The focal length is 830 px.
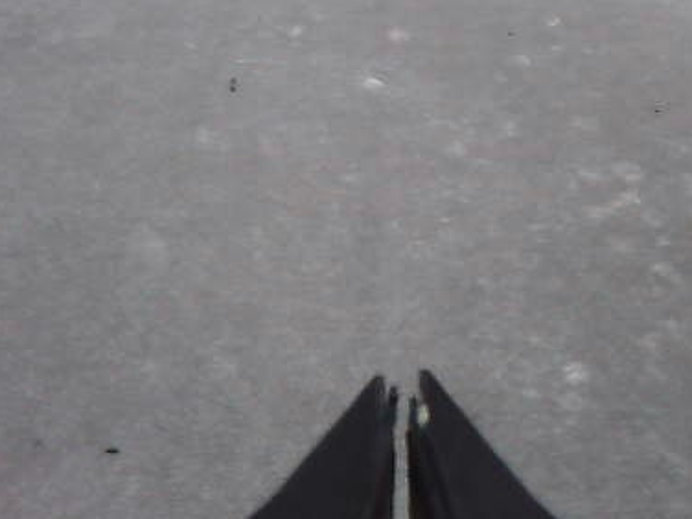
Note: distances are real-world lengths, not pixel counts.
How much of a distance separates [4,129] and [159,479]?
0.23 metres

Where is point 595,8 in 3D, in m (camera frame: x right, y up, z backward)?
(0.180, 0.181, -0.583)

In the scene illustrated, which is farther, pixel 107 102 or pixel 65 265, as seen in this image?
pixel 107 102

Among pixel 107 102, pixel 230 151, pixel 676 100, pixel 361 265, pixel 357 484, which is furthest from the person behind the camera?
pixel 676 100

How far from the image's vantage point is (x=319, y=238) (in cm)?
34.7

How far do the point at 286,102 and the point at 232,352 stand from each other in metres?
0.19

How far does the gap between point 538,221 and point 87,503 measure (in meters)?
0.21

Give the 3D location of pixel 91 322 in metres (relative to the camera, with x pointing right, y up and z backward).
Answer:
(-0.089, -0.022, -0.303)

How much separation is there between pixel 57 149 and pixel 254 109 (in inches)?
3.89

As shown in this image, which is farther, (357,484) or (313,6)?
(313,6)

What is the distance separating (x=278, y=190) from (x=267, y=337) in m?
0.10

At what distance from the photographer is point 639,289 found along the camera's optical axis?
0.33 m

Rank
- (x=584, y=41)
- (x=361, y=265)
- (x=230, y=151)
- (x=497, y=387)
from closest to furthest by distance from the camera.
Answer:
(x=497, y=387)
(x=361, y=265)
(x=230, y=151)
(x=584, y=41)

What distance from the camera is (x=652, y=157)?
41.5cm

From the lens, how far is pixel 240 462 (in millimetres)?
256

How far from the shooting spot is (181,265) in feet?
1.08

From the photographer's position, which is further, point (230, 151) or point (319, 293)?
point (230, 151)

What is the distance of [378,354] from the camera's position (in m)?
0.29

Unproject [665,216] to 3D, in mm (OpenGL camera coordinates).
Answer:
(145, 19, -372)

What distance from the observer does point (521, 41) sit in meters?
0.53

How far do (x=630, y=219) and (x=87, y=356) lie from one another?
23.3cm

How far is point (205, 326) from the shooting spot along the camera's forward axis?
303 mm

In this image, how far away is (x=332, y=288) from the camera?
0.32 m
